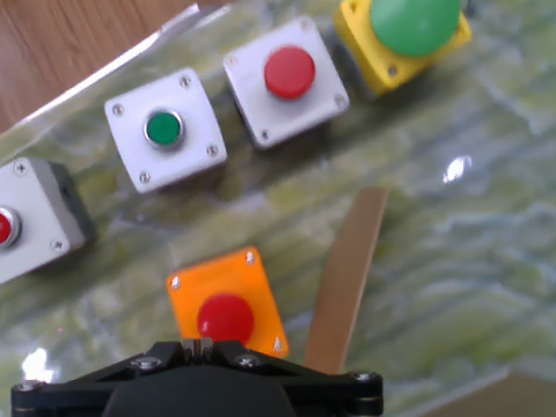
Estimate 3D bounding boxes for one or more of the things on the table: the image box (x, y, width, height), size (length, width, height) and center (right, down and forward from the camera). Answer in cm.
1. brown cardboard strip: [305, 188, 84, 186], [13.6, 1.8, 10.8], [4.8, 4.7, 39.7] cm

